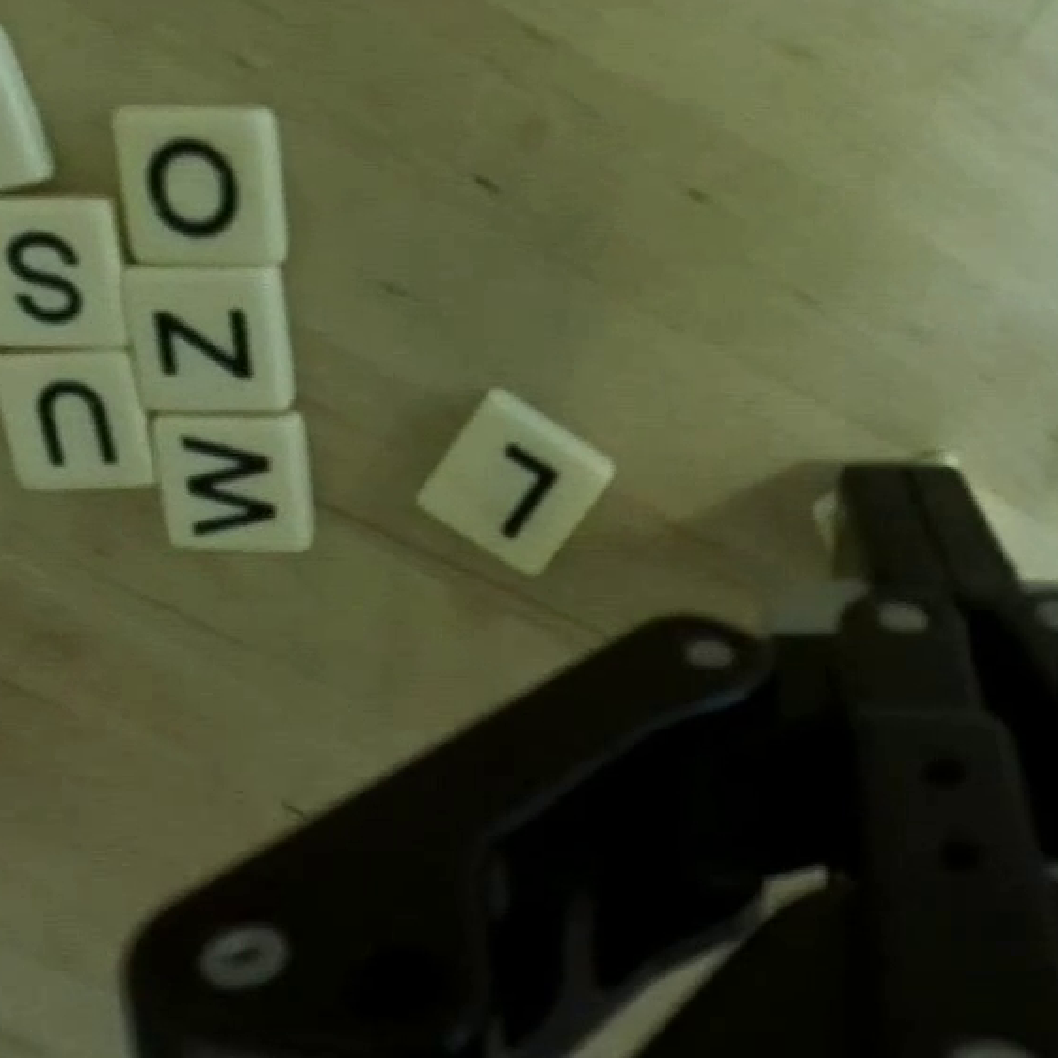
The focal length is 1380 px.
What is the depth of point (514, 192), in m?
0.163
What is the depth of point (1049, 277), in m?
0.162
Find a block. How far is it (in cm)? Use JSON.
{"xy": [522, 477], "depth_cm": 17.4}
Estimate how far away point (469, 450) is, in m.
0.173
